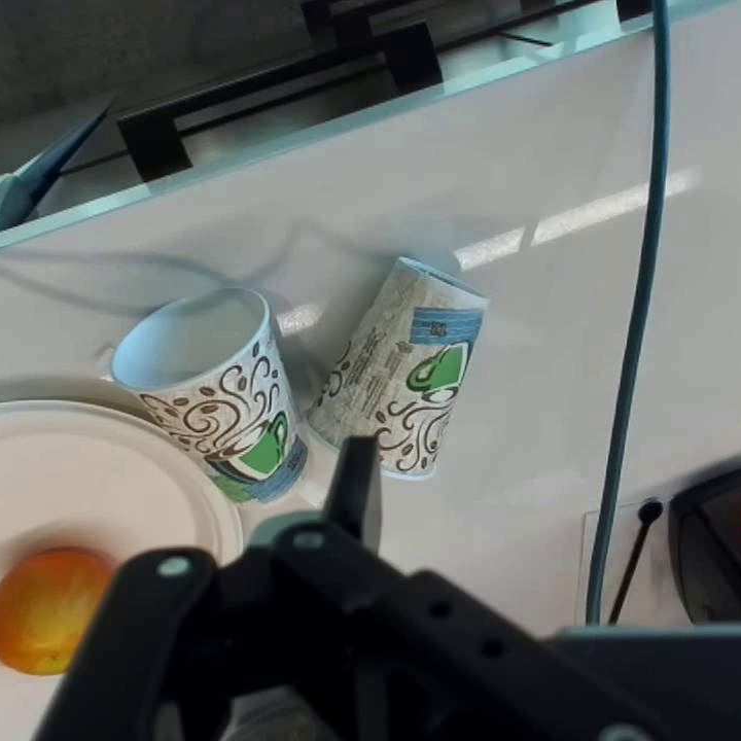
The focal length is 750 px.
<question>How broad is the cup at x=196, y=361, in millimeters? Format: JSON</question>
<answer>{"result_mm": 74}</answer>
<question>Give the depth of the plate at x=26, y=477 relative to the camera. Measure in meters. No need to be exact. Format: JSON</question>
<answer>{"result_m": 0.47}</answer>
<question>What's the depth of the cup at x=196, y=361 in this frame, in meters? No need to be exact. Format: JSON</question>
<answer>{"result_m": 0.39}</answer>
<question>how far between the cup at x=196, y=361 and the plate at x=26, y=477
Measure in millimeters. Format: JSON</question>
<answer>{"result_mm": 166}</answer>
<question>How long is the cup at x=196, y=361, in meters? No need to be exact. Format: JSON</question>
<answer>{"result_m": 0.12}</answer>
